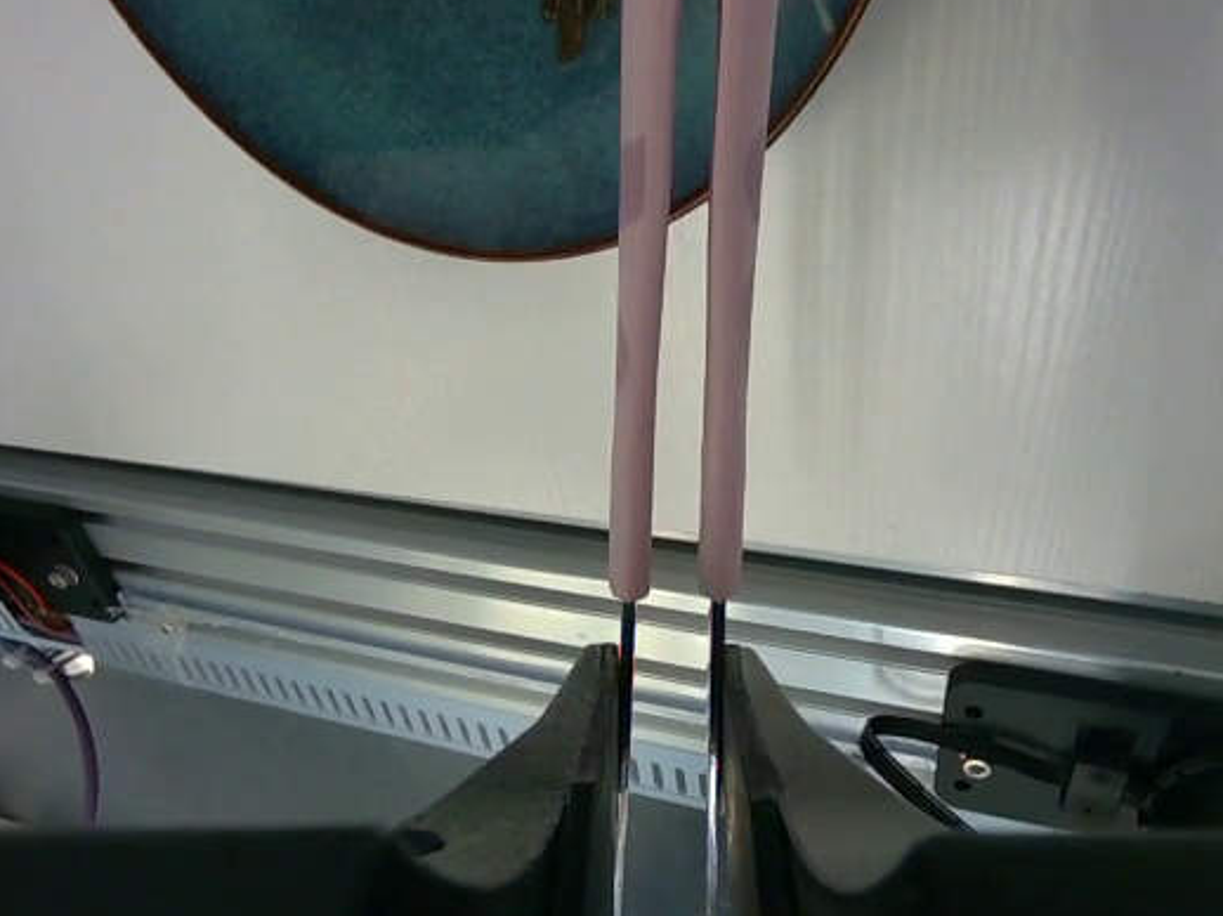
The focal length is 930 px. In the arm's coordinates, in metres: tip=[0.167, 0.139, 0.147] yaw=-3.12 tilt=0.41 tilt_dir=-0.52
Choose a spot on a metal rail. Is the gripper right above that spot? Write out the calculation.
Metal rail: pixel (1054, 636)
Going straight down, the gripper lands at: (855, 315)
Offset right in the image ≈ 0.074 m
Offset up in the image ≈ -0.099 m
Image right, in the arm's axes = (cos(yaw), sin(yaw)) = (cos(-3.12), sin(-3.12)) = (-1.000, -0.022)
Image up, in the arm's axes = (-sin(yaw), cos(yaw)) = (0.022, -1.000)
Move = offset right * image right + offset up * image up = 0.074 * (-1.000, -0.022) + (-0.099) * (0.022, -1.000) = (-0.076, 0.097) m
Goal = tip + move = (0.167, 0.139) + (-0.076, 0.097) = (0.091, 0.236) m
Distance to move = sqrt((-0.076)^2 + 0.097^2) = 0.123 m
Lined up (within 0.02 m)? 0.123 >= 0.02, so no
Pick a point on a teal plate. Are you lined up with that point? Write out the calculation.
Teal plate: pixel (442, 161)
Going straight down, the gripper lands at: (855, 315)
Offset right in the image ≈ -0.109 m
Offset up in the image ≈ 0.037 m
Image right, in the arm's axes = (cos(yaw), sin(yaw)) = (cos(-3.12), sin(-3.12)) = (-1.000, -0.022)
Image up, in the arm's axes = (-sin(yaw), cos(yaw)) = (0.022, -1.000)
Move = offset right * image right + offset up * image up = -0.109 * (-1.000, -0.022) + 0.037 * (0.022, -1.000) = (0.110, -0.035) m
Goal = tip + move = (0.167, 0.139) + (0.110, -0.035) = (0.277, 0.104) m
Distance to move = sqrt(0.110^2 + (-0.035)^2) = 0.115 m
Lined up (within 0.02 m)? 0.115 >= 0.02, so no
